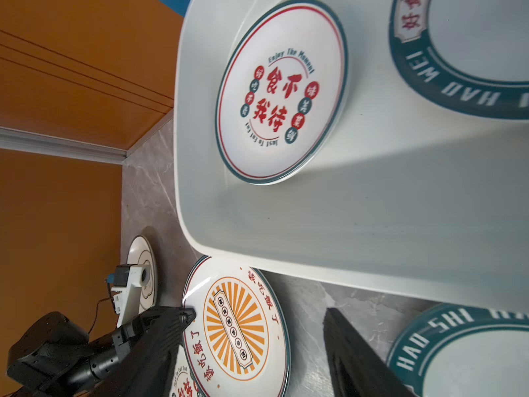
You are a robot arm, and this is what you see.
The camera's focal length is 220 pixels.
Query: How far forward is the HAO WEI plate at x=281, y=91, measured from the fingertips along where the gripper points?
Result: ~22.8 cm.
Query: In the eye-in-hand camera, how far vertically is the HAO WEI plate at x=281, y=91 from the gripper's approach line?
Result: 6.8 cm up.
Query: Would lining up on the HAO WEI plate at x=281, y=91 mean heading right?
Result: Yep.
